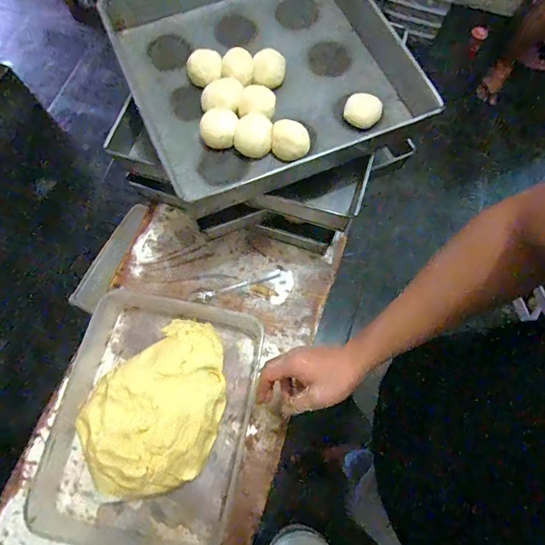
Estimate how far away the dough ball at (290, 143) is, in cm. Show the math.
Edge pixels: (288, 119), (288, 162)
Real size ≈ 6.7 cm
Apparent size = 162 - 119 = 43 px
Focal length ≈ 390 px
Depth = focal length · real size / apparent size = 390 · 6.7 / 43 = 60.8 cm
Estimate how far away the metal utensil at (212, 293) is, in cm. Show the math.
Edge pixels: (192, 300), (281, 273)
Real size ≈ 17.4 cm
Apparent size = √((281 - 192)² + (300 - 273)²) = 93 px
Depth = focal length · real size / apparent size = 390 · 17.4 / 93 = 73.0 cm
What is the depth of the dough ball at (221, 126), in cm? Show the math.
Edge pixels: (218, 107), (218, 150)
Real size ≈ 6.8 cm
Apparent size = 150 - 107 = 43 px
Depth = focal length · real size / apparent size = 390 · 6.8 / 43 = 61.7 cm
